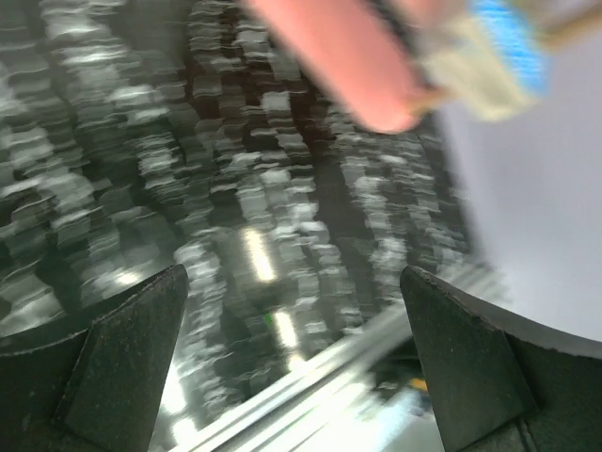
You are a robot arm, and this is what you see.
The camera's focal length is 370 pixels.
The estimated depth of the spot at pixel (348, 150) from the camera is 588 mm.
The camera sees the spot at pixel (383, 137) at a depth of 638 mm.
The distance from the camera to the spot at pixel (484, 347) is 90 mm.
Measured from the camera, the spot at pixel (242, 268) is 459 mm away.
The spot at pixel (308, 121) appears at a camera distance of 551 mm.
The distance from the camera to the spot at pixel (113, 50) is 411 mm.
The estimated depth of the spot at pixel (130, 360) from the camera is 100 mm.
